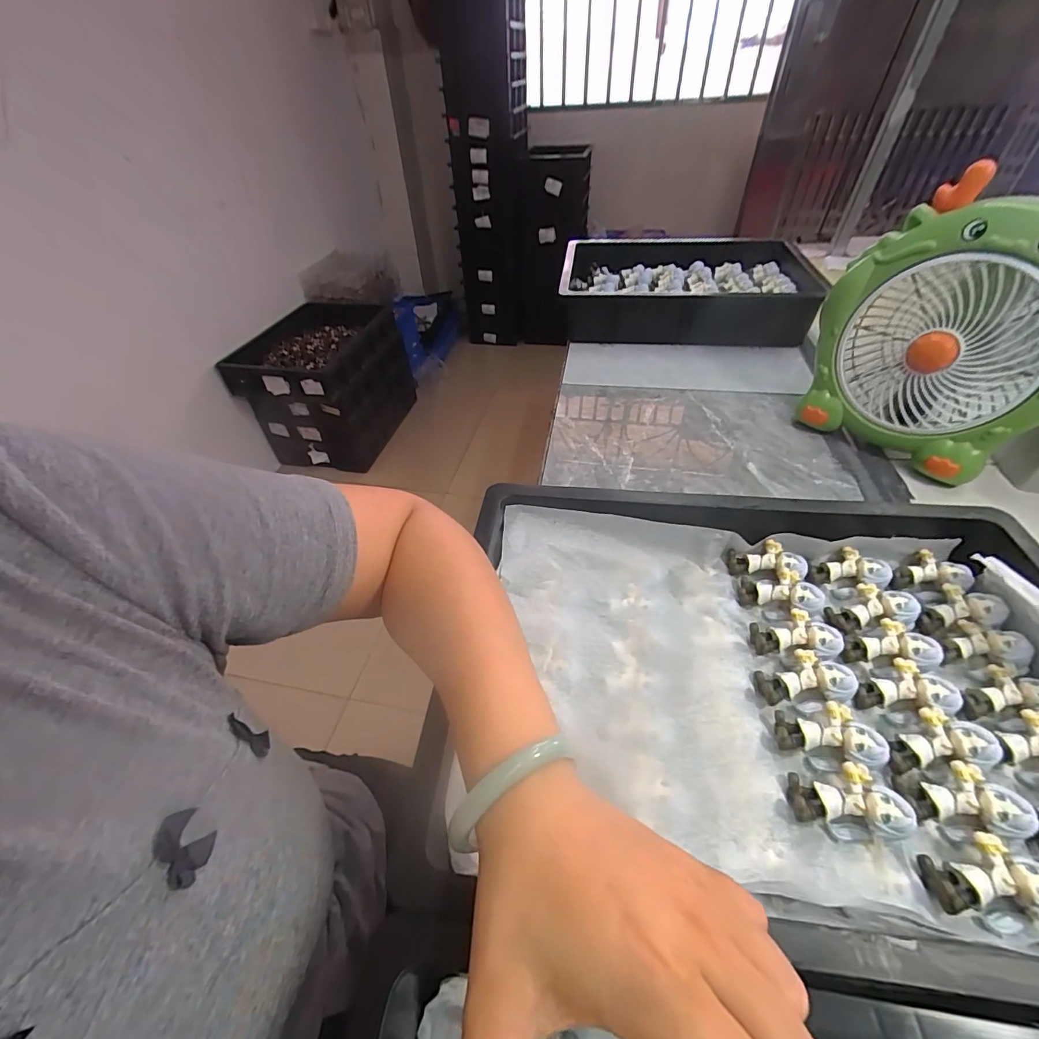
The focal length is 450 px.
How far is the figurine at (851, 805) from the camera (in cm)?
27.2
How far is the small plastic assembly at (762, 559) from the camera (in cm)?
40.0
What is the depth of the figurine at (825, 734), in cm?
30.2
